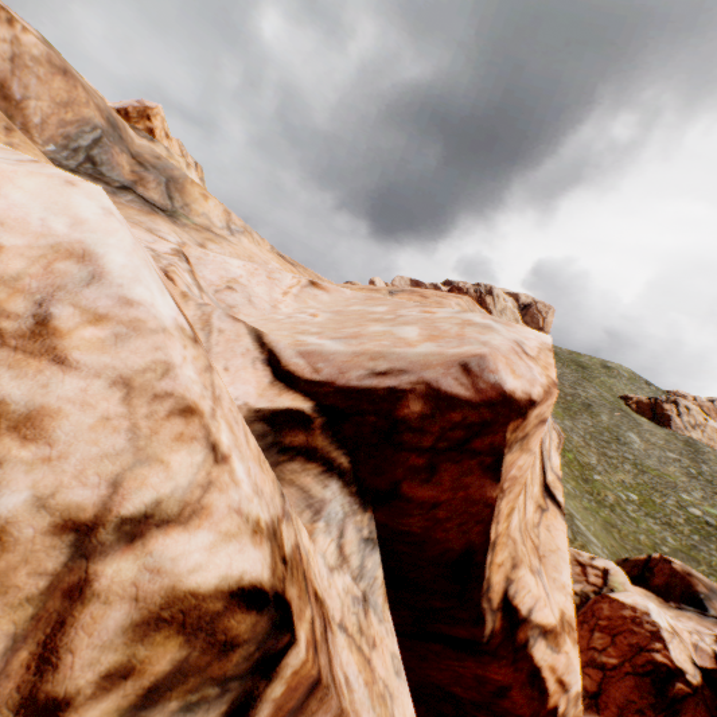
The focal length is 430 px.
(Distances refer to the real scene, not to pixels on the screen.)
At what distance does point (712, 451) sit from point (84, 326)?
261 ft

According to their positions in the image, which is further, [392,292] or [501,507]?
[392,292]

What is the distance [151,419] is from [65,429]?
1.85ft

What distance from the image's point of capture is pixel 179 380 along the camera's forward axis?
3637 mm

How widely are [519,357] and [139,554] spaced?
232 inches

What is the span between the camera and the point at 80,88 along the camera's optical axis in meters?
11.8

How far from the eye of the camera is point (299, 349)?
6.95 meters

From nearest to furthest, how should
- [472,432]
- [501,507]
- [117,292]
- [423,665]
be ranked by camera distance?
[117,292]
[472,432]
[501,507]
[423,665]

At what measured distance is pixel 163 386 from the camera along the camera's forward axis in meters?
3.54

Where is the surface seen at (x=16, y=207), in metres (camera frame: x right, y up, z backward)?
(-2.77, 1.22, -3.52)

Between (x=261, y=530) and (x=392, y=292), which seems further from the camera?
(x=392, y=292)

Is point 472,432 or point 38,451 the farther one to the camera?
point 472,432

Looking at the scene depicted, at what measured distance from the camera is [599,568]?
2406 cm

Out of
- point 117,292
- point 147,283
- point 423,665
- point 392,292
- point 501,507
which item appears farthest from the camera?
point 392,292

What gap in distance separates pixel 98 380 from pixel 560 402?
69.9 meters

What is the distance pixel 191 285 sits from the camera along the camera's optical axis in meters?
7.69

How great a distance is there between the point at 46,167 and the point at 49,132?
9654 mm

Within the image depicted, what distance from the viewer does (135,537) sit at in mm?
2984

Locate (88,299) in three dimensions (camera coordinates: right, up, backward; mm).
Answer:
(-2197, 476, -3515)

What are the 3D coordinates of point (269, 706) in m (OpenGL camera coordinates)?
(-0.72, -2.85, -3.43)

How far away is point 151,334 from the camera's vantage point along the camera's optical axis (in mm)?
3677

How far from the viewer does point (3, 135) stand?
375 inches

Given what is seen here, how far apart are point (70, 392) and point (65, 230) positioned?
147cm
